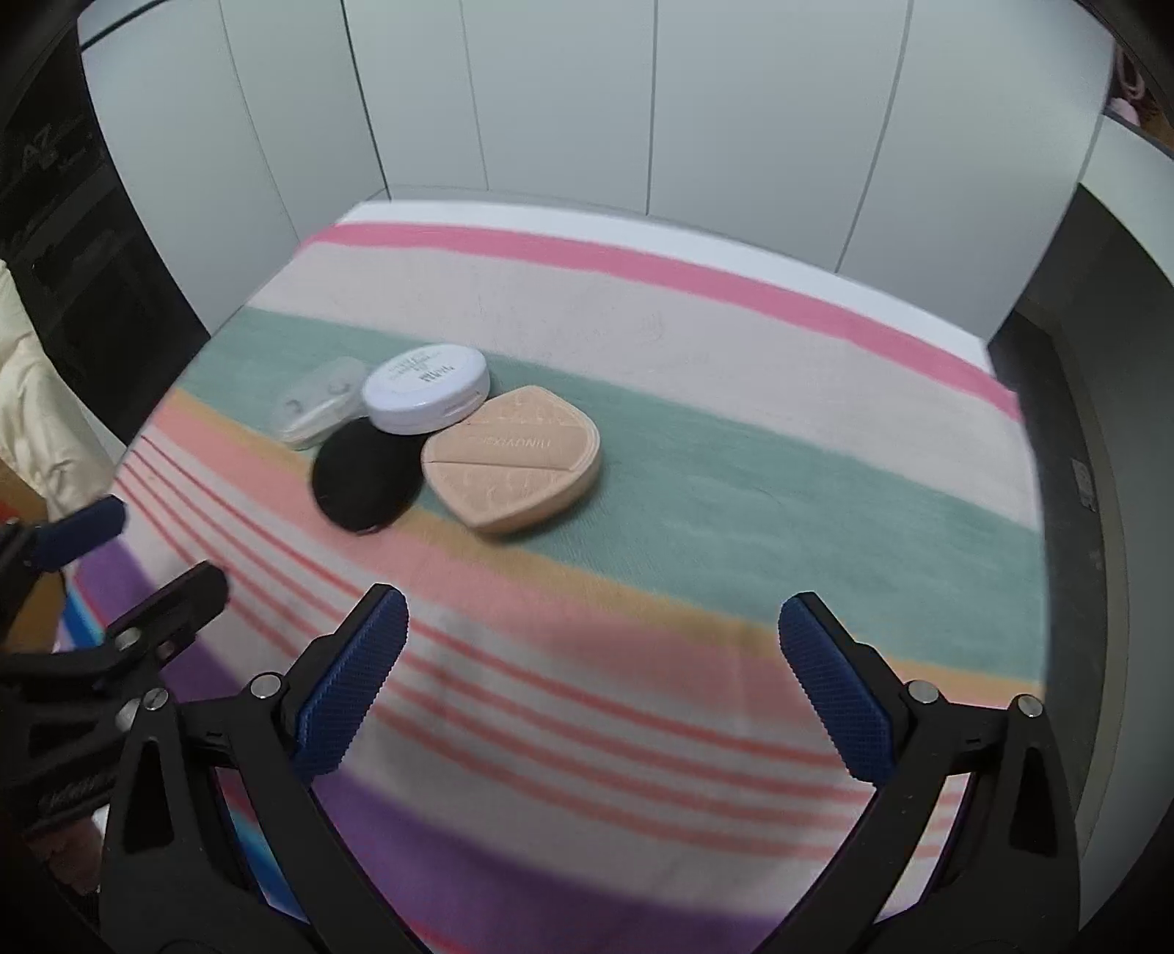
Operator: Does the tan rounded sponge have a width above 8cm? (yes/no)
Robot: No
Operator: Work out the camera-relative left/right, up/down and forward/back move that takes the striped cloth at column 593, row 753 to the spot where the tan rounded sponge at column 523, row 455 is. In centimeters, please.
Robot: 2.5 left, 9.7 up, 3.5 forward
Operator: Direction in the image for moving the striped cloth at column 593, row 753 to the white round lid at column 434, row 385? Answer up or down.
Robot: up
